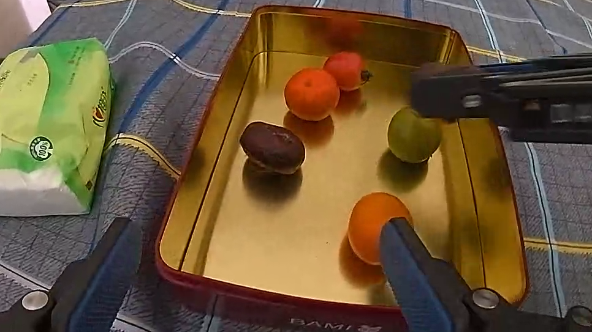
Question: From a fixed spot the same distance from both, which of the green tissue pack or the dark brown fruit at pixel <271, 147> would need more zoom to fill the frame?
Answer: The dark brown fruit

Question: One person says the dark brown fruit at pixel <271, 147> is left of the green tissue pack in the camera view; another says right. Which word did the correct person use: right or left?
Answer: Right

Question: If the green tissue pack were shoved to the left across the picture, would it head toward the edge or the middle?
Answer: The edge

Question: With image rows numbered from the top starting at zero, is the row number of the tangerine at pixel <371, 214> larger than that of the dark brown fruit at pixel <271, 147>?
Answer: Yes

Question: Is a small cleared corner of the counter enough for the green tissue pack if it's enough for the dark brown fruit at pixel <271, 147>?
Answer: No

